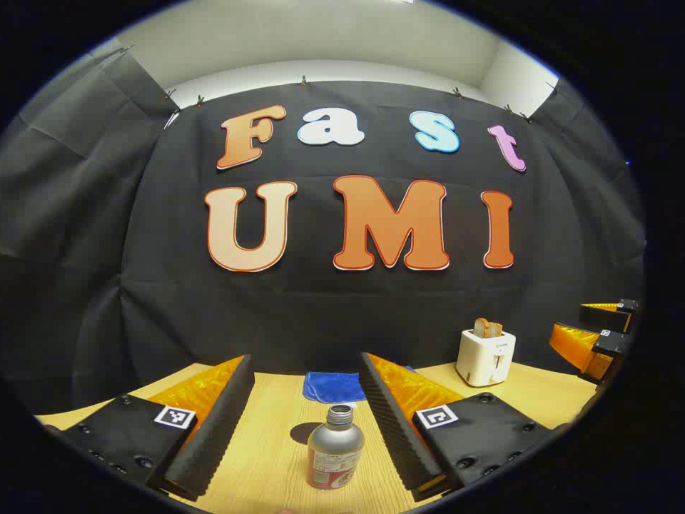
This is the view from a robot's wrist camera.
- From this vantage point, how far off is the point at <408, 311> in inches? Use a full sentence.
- The point at <408, 311> lies at roughly 27 inches from the camera.
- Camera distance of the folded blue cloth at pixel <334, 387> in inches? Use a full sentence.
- The photo places the folded blue cloth at pixel <334, 387> at a depth of 22 inches.
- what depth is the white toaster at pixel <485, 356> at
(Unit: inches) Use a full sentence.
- From the lens, the white toaster at pixel <485, 356> is about 20 inches away.
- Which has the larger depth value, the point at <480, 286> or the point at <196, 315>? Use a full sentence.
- Measured from the camera, the farther of the point at <480, 286> and the point at <196, 315> is the point at <480, 286>.
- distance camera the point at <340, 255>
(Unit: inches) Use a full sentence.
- The camera is separated from the point at <340, 255> by 26 inches.
